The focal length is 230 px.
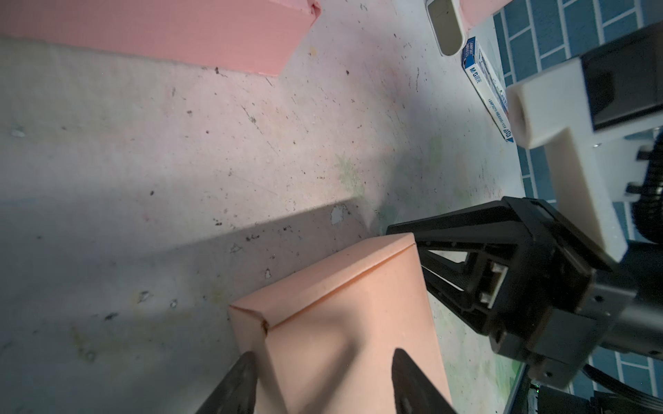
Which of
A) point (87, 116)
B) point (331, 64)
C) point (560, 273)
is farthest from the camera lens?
point (331, 64)

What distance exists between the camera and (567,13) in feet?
1.49

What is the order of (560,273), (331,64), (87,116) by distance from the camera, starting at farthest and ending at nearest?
(331,64)
(560,273)
(87,116)

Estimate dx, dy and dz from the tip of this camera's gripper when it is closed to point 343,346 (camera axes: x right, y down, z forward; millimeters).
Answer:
(10, -3, 6)

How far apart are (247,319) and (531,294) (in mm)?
148

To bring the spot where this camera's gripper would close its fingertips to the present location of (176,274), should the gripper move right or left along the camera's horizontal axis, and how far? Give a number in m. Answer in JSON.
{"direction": "left", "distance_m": 0.063}

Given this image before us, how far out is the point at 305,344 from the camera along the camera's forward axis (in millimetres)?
89

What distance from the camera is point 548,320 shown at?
0.11 m

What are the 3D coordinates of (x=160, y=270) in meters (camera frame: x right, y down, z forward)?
(-0.068, 0.017, 0.098)

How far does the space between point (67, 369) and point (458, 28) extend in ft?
1.34

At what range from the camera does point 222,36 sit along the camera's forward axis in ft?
0.34

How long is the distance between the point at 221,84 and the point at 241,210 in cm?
6.2

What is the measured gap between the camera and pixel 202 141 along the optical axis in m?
0.11

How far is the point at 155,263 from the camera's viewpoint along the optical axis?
97mm

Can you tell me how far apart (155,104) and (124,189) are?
3.8 centimetres

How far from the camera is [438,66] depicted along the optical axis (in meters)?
0.29

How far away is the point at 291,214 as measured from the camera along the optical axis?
0.14 meters

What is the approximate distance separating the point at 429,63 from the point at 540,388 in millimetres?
461

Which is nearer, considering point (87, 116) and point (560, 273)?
point (87, 116)

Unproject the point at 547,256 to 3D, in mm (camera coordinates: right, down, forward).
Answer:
(114, 14, 118)

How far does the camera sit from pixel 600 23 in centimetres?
42.7

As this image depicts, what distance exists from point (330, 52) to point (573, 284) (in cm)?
19.3

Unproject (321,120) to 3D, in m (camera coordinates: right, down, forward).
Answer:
(-0.001, -0.068, 0.160)

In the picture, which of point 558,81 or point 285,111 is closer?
point 558,81

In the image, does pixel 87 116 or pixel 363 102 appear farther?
pixel 363 102

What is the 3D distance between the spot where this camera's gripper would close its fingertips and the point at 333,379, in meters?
0.009

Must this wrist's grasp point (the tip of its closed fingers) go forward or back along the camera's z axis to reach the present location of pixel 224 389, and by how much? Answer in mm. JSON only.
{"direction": "back", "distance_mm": 22}
